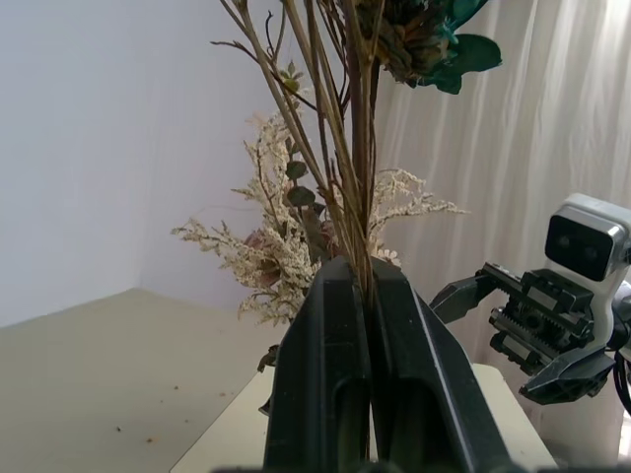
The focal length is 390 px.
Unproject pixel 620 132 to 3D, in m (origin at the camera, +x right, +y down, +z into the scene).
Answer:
(0.895, -0.320, 1.121)

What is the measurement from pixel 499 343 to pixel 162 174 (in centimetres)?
81.4

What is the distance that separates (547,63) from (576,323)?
1.290 m

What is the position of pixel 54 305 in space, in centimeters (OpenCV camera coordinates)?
(-44.1, 11.0, 64.7)

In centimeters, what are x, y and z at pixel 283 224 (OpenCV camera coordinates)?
(-1.9, -0.9, 22.3)

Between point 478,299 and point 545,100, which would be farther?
point 545,100

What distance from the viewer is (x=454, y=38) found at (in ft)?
0.328

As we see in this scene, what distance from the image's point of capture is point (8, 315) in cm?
56.6

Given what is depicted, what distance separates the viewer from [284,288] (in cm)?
23.5

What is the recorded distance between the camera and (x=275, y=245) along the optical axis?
8.81 inches

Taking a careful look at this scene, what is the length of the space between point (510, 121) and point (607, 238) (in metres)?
1.203

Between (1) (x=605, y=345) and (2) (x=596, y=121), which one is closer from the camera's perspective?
(1) (x=605, y=345)

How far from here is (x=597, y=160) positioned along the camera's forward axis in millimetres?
1145

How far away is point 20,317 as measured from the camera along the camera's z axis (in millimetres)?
587

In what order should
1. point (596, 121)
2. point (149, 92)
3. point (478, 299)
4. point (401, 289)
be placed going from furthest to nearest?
point (596, 121) > point (149, 92) > point (478, 299) > point (401, 289)

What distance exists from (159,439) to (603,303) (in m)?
0.396

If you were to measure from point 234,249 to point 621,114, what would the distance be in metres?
1.349

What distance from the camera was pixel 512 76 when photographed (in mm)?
1263

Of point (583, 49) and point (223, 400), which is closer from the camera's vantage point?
point (223, 400)

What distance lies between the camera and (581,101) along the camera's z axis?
1167 mm

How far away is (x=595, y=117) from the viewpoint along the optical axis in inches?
45.21

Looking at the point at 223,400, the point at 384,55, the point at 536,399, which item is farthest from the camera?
the point at 223,400

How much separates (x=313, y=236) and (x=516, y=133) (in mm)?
1273
